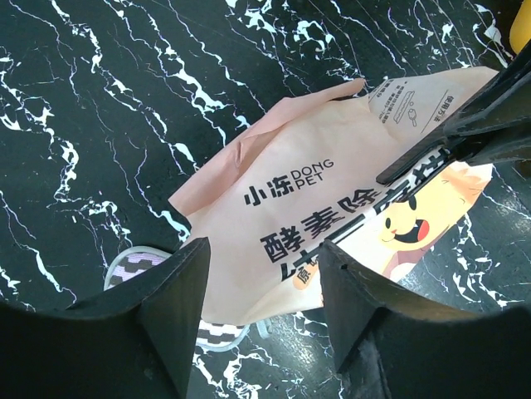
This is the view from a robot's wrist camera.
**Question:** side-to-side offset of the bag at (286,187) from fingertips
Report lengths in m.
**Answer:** Roughly 0.015 meters right.

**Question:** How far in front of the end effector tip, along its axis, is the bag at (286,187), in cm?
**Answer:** 6.3 centimeters along the approach axis.

